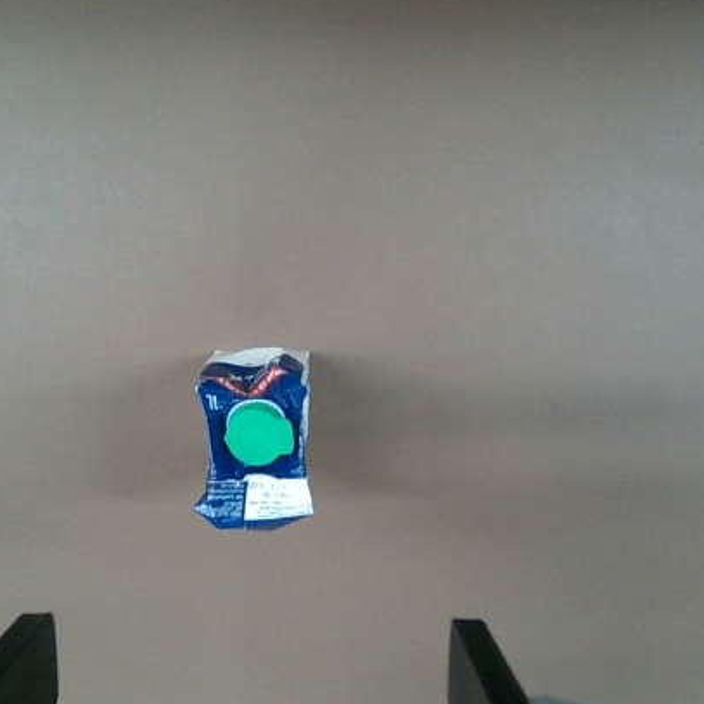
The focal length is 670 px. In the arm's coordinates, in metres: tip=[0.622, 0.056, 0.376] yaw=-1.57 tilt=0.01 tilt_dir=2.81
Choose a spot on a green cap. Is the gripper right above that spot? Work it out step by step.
Green cap: at (258, 436)
Spot straight below the gripper: (280, 461)
Error right in the picture ≈ -0.011 m
Error up in the picture ≈ 0.014 m
Picture right, in the arm's axes = (cos(yaw), sin(yaw)) = (cos(-1.57), sin(-1.57)) = (0.001, -1.000)
Picture up, in the arm's axes = (-sin(yaw), cos(yaw)) = (1.000, 0.001)
Move = error right × picture right + error up × picture up = -0.011 × (0.001, -1.000) + 0.014 × (1.000, 0.001) = (0.014, 0.011) m
New position = tip + move = (0.622, 0.056) + (0.014, 0.011) = (0.636, 0.067) m
Length of the move = √(0.014² + 0.011²) = 0.018 m
Lined up (within 0.02 m)? 0.018 < 0.02, so yes
